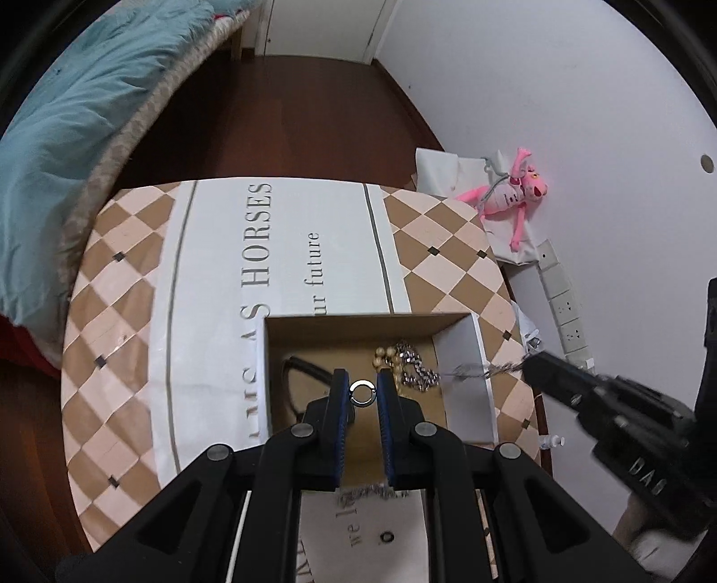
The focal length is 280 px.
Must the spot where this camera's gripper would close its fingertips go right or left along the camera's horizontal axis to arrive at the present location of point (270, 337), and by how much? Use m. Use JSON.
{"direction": "left", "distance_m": 0.072}

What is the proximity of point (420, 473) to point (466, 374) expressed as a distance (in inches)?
7.25

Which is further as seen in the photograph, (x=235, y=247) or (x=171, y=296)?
(x=235, y=247)

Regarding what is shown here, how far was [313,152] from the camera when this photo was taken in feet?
3.241

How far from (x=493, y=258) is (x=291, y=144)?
3.219 feet

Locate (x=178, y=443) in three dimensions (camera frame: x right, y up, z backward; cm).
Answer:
(-15.9, -12.1, -17.9)

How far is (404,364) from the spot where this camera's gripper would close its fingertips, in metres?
0.143

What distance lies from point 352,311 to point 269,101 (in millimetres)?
1405

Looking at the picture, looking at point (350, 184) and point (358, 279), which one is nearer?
point (358, 279)

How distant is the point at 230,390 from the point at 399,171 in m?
1.125

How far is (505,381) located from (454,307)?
11.4cm

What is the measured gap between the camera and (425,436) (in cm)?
7.5

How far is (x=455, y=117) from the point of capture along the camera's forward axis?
97.9 cm

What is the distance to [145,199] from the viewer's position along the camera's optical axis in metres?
0.250

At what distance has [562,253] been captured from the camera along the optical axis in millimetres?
652

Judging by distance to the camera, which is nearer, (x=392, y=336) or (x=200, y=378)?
(x=200, y=378)

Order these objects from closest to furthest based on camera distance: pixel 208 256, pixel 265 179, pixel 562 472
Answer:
pixel 208 256 < pixel 265 179 < pixel 562 472

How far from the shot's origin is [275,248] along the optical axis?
27.7 centimetres

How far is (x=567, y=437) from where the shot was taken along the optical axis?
0.623 m

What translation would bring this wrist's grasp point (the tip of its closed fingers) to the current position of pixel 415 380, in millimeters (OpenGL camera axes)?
(54, -40, -131)

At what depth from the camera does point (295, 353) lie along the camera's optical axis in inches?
9.41

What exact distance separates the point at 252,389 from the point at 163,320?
0.111 meters

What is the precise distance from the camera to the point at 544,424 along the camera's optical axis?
717 mm

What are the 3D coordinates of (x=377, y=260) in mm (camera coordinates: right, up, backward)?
(18, 50, -307)

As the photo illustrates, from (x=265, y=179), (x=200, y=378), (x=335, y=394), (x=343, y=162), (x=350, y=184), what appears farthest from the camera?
(x=343, y=162)

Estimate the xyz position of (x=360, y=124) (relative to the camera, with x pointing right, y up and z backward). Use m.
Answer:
(-0.002, 0.901, -1.163)

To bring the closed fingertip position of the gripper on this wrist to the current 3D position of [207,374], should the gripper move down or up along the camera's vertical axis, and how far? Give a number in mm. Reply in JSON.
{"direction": "down", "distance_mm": 27}
